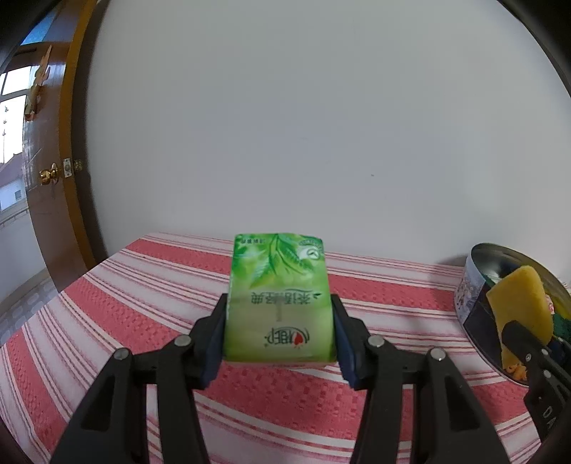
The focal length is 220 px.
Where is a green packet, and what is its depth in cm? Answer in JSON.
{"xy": [278, 309], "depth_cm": 9.8}
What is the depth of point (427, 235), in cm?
31.2
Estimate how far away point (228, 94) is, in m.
0.307
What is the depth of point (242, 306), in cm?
10.0
